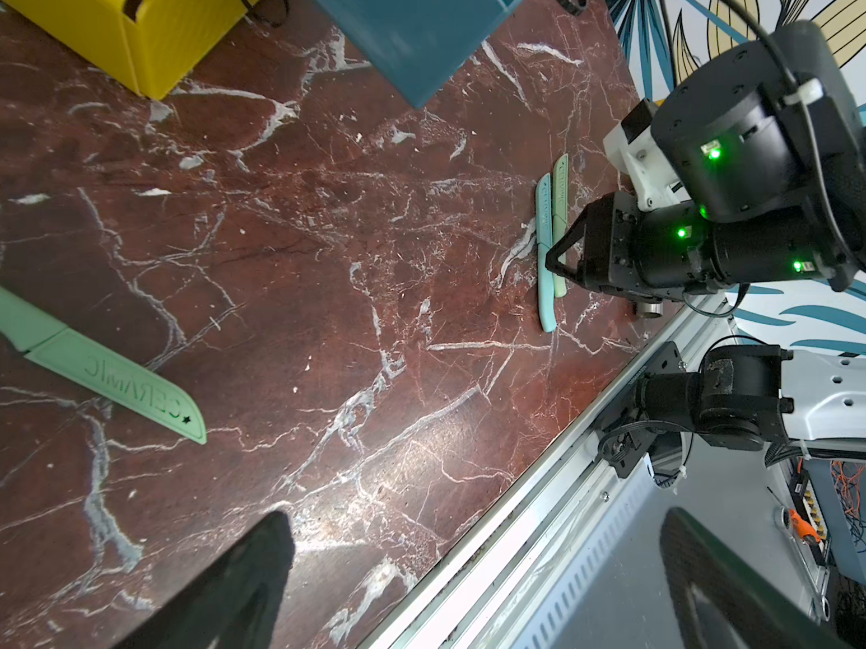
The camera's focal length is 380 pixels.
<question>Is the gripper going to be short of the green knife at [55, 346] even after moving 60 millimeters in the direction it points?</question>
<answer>yep</answer>
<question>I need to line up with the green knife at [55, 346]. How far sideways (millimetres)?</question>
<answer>left: 208 millimeters</answer>
